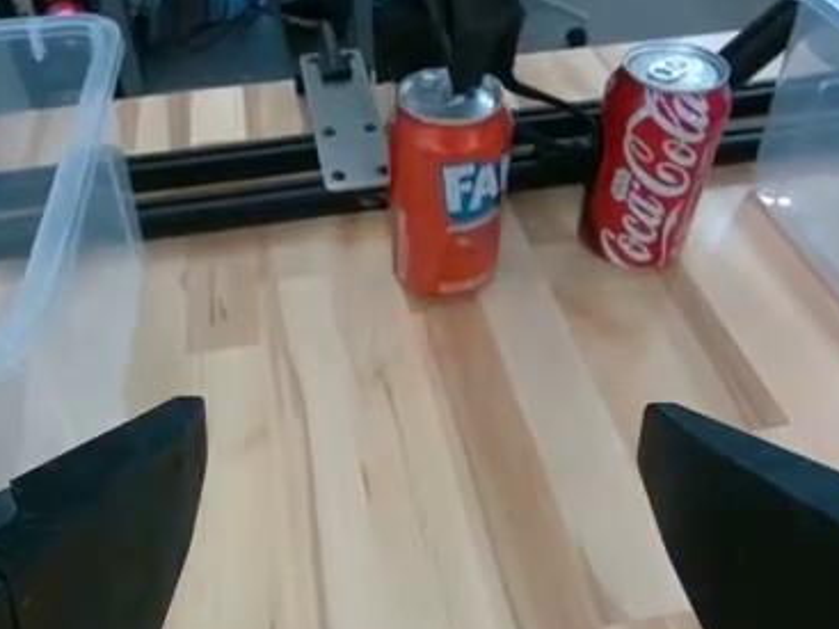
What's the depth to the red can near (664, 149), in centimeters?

39.4 cm

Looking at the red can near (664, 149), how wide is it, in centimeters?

6.1 cm

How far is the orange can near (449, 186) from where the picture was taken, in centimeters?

38.8 cm

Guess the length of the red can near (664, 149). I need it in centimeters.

12.9 cm

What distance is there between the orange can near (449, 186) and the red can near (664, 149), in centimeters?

11.8 cm

